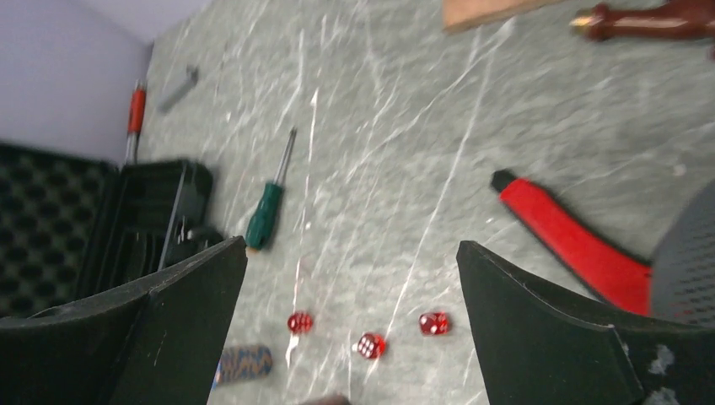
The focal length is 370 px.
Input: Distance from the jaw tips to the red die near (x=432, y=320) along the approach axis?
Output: Depth-wise, along the approach, the red die near (x=432, y=320) lies in front of the fingers by 3.6 centimeters.
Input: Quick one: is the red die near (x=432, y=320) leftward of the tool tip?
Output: No
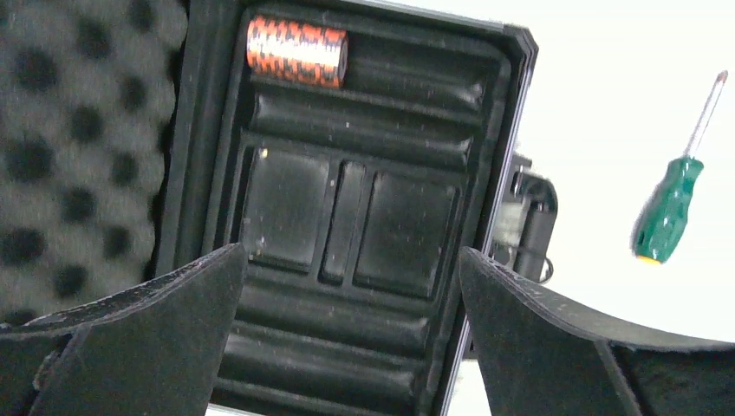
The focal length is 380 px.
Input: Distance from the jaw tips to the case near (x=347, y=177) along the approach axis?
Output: Depth-wise, along the approach, the case near (x=347, y=177) lies in front of the fingers by 12.8 centimeters.
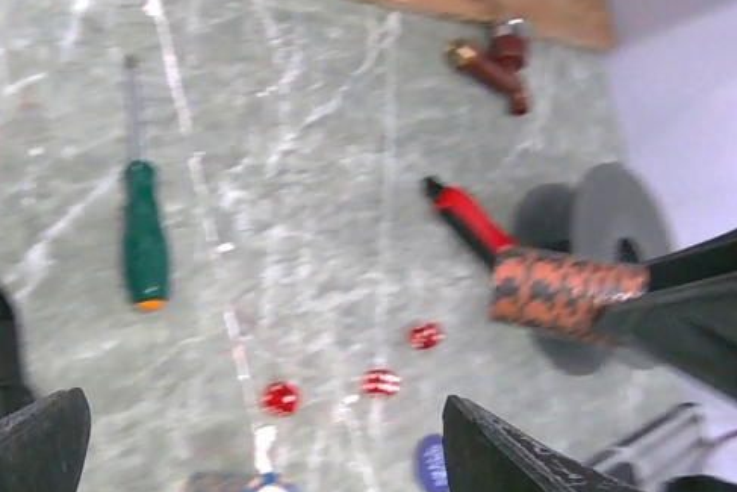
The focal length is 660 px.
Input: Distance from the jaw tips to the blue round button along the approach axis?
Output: Depth-wise, along the approach, the blue round button lies in front of the fingers by 15.8 centimeters.
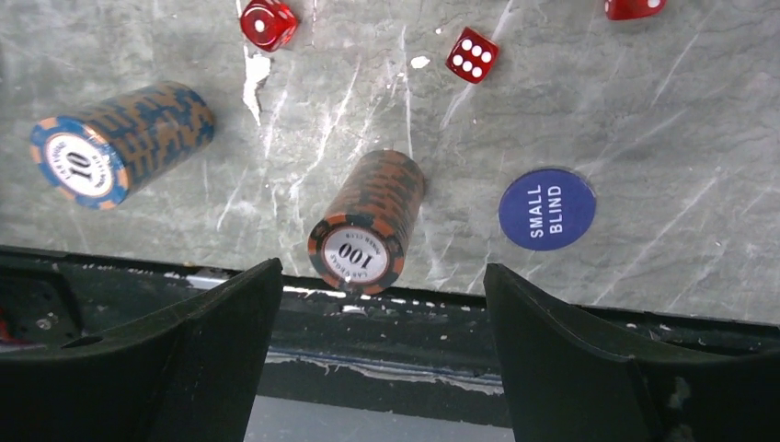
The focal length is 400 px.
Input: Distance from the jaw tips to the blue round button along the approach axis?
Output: Depth-wise, along the approach, the blue round button lies in front of the fingers by 5.7 centimeters.
